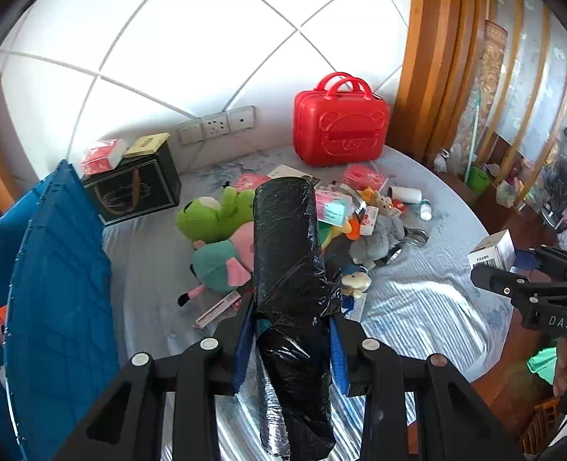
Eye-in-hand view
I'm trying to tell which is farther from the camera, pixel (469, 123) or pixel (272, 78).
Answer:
Pixel (469, 123)
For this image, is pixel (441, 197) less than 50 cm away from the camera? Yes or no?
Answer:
No
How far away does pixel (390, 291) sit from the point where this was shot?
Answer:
46.2 cm
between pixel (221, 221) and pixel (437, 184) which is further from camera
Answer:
Pixel (437, 184)
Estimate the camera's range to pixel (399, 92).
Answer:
77.1 cm
